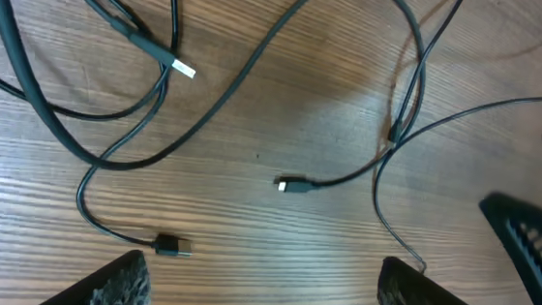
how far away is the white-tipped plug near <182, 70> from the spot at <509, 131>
37.3 cm

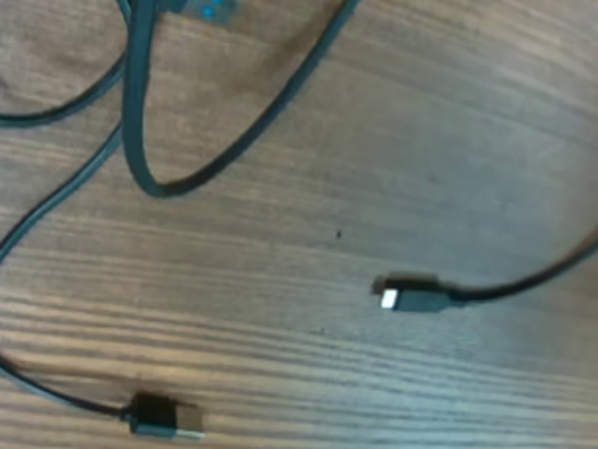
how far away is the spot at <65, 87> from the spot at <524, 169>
16.9 cm

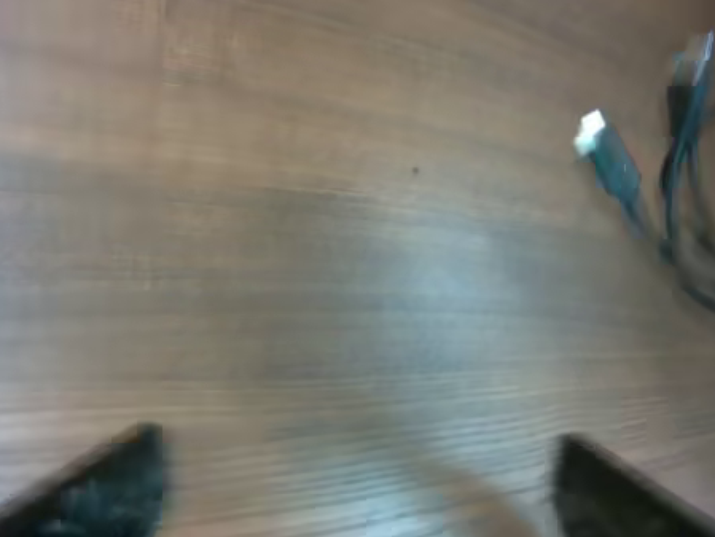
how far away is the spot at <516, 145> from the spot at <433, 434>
24.1 cm

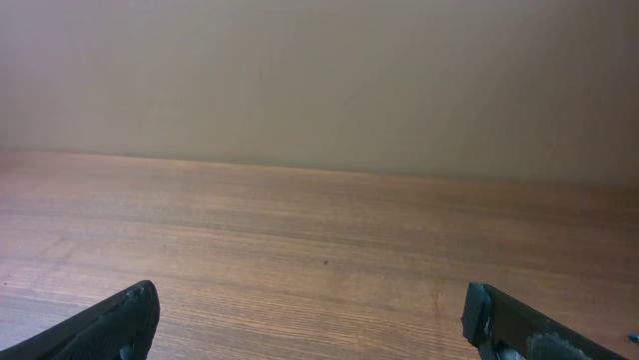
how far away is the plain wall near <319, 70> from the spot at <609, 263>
49.4 cm

